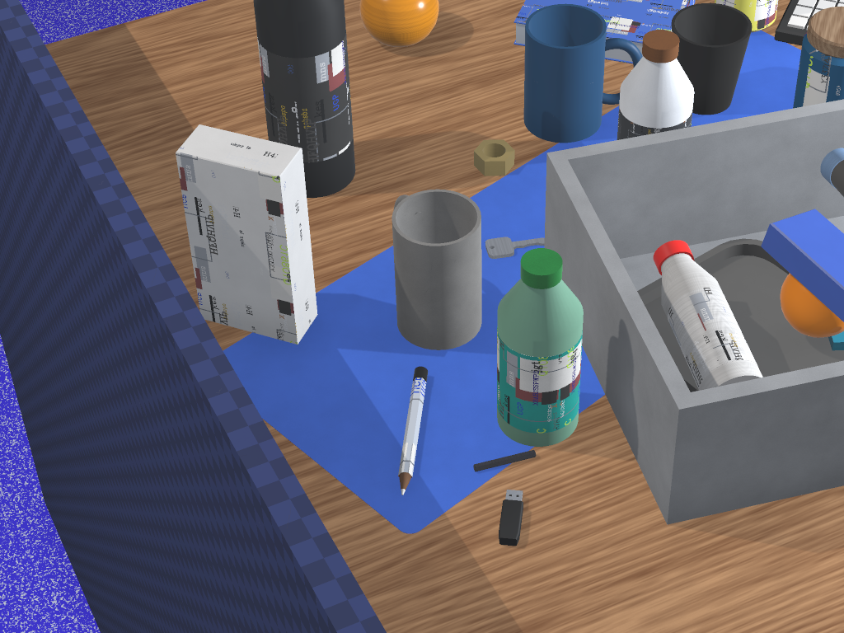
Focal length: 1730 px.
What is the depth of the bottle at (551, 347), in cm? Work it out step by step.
True span ≈ 6.2 cm
Edges: (497, 347), (581, 347)
Apparent span = 581 - 497 = 84 px
Depth = focal length · true span / apparent span = 1730 · 6.2 / 84 = 127.7 cm
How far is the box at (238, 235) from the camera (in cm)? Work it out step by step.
True span ≈ 9.8 cm
Edges: (188, 240), (309, 228)
Apparent span = √((309 - 188)² + (240 - 228)²) = 122 px
Depth = focal length · true span / apparent span = 1730 · 9.8 / 122 = 139.0 cm
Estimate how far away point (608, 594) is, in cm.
121.5
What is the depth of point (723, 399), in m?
1.185
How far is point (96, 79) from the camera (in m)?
1.699
